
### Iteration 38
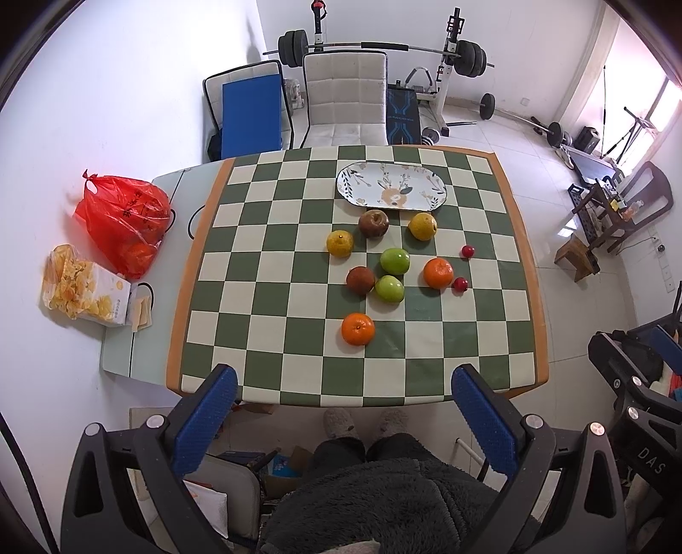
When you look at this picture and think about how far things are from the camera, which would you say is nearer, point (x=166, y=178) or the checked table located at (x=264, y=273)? the checked table located at (x=264, y=273)

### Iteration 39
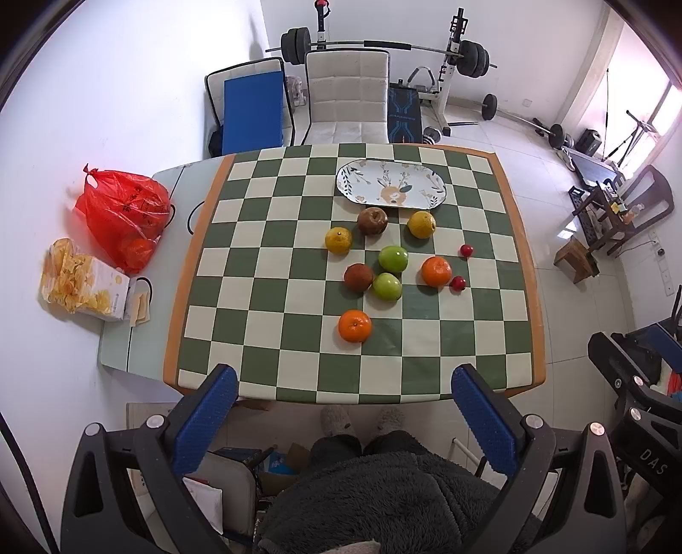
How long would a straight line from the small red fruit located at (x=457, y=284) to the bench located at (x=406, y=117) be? about 164 centimetres
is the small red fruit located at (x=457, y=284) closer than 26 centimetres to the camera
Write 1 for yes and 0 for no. 0
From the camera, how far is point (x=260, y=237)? about 60 centimetres
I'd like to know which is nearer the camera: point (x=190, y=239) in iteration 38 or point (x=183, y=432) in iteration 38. point (x=183, y=432) in iteration 38
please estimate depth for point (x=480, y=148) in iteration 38 about 172 centimetres
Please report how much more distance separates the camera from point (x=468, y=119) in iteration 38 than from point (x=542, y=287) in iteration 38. about 59 centimetres
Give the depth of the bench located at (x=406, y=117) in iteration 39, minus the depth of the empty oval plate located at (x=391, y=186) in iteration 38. 94 centimetres
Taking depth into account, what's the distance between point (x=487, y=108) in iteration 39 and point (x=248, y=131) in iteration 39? about 221 centimetres
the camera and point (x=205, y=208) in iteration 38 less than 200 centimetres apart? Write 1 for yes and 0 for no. 1
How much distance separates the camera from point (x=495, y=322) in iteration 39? about 51 centimetres
